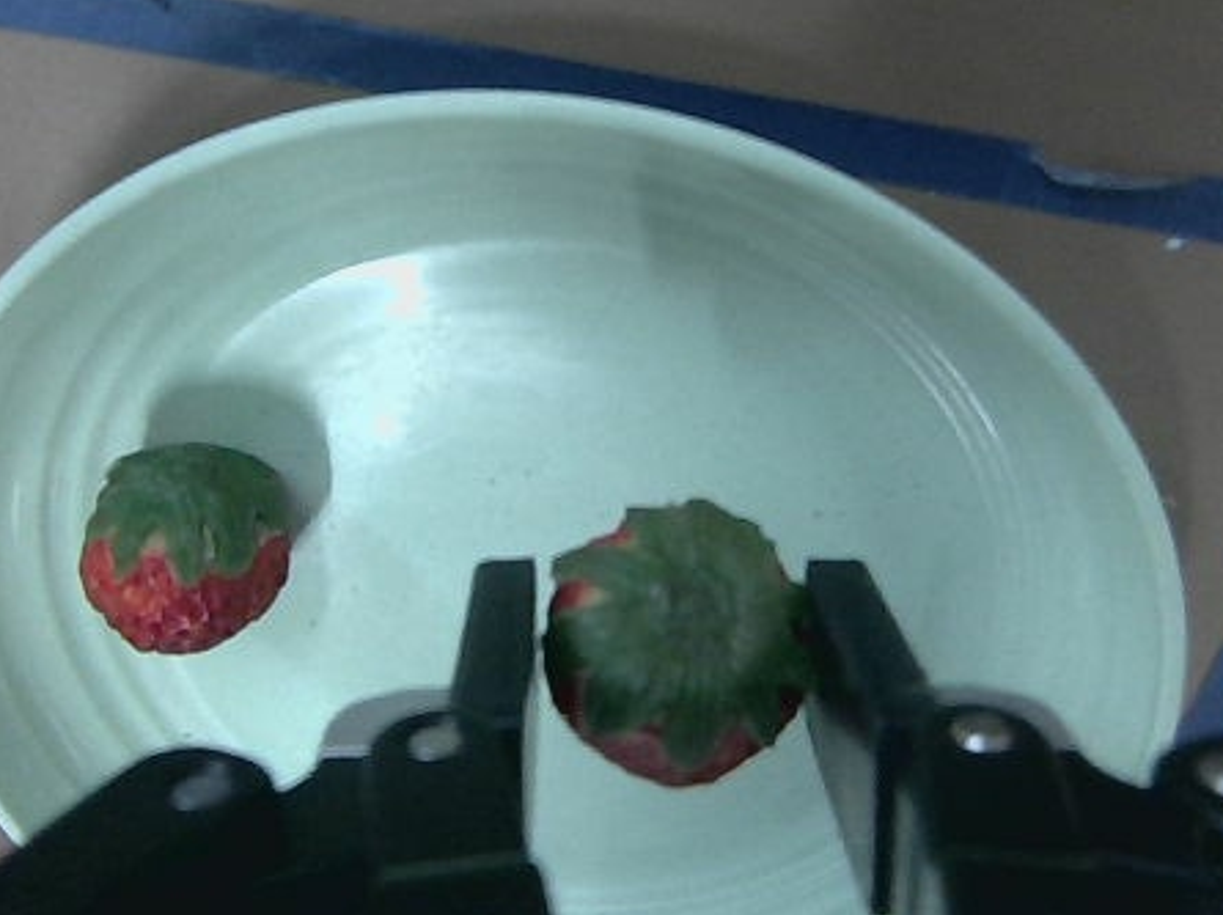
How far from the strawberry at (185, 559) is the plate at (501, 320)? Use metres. Estimated: 0.057 metres.
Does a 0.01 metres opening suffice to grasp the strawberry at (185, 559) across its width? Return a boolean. false
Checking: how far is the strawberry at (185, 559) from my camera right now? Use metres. About 0.187 metres.
